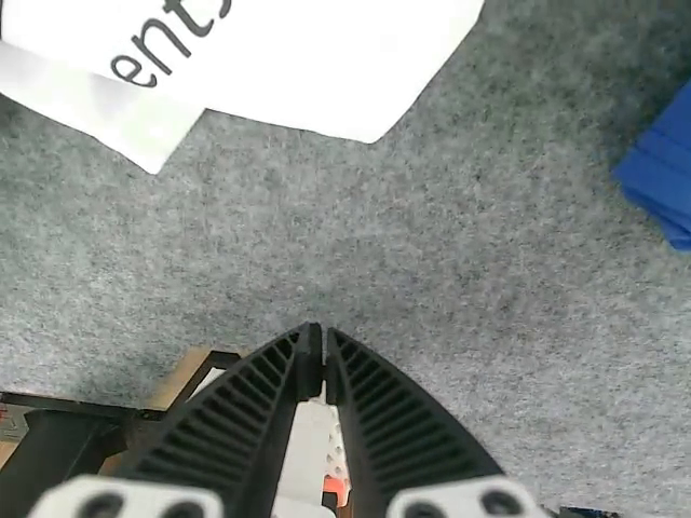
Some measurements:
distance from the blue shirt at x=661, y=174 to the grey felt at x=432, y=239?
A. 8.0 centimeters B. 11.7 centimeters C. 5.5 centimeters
A
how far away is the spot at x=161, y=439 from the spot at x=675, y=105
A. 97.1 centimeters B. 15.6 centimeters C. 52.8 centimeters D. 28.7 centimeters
B
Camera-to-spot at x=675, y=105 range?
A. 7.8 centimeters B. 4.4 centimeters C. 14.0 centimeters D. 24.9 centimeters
C
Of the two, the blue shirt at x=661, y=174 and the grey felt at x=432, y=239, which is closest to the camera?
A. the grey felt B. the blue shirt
B
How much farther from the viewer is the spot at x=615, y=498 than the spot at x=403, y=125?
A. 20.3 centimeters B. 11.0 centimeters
B
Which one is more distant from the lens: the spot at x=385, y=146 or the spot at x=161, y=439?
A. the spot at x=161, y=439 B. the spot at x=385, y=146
B
